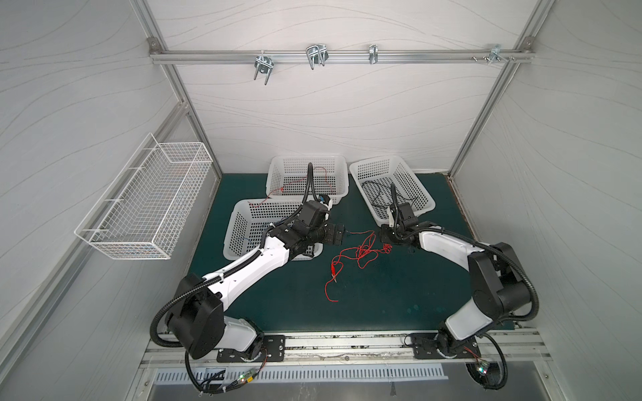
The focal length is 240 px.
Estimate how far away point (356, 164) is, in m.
1.149
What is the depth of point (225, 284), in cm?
44.8
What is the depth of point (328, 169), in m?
1.227
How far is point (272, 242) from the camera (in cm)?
56.1
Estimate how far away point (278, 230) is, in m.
0.597
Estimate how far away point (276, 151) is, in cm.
119.3
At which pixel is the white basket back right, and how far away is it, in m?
(373, 177), 1.213 m
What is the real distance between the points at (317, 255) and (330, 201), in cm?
21.5
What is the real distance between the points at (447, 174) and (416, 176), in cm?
29.5
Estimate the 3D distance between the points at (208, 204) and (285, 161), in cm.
42.3
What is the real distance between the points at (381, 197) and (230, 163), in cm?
75.6
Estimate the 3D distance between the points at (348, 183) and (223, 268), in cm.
69.3
